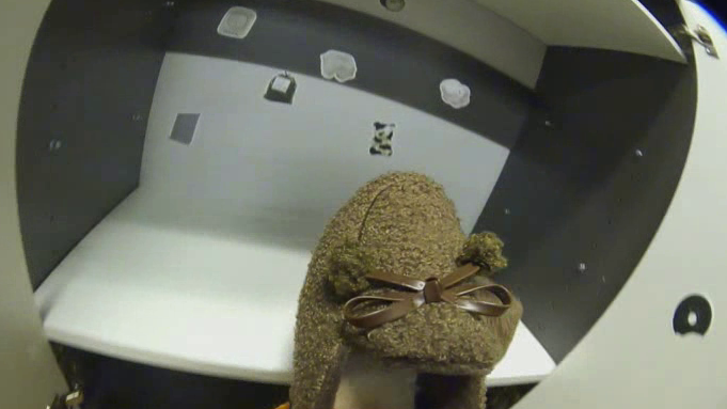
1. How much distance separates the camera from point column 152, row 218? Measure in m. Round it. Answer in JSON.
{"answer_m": 0.30}
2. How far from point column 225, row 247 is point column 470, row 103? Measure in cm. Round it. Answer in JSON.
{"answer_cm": 36}
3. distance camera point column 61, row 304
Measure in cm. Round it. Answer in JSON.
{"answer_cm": 15}
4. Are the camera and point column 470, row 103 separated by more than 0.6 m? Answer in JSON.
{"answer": false}
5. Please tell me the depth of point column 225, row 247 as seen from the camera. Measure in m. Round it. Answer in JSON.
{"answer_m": 0.30}
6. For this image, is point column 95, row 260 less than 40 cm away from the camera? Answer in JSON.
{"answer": true}
